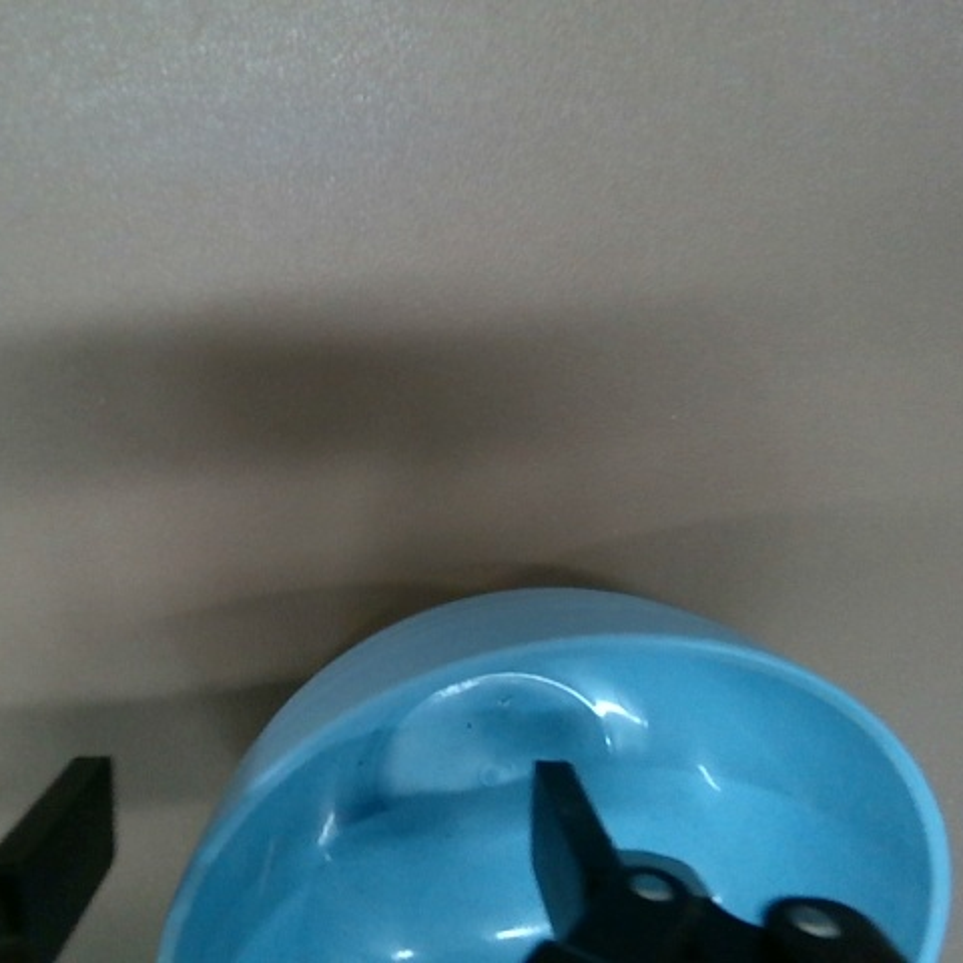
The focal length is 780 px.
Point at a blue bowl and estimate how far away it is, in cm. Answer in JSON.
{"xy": [364, 841], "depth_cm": 17.3}
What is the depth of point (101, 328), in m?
0.144
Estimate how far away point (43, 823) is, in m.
0.125
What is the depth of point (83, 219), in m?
0.138
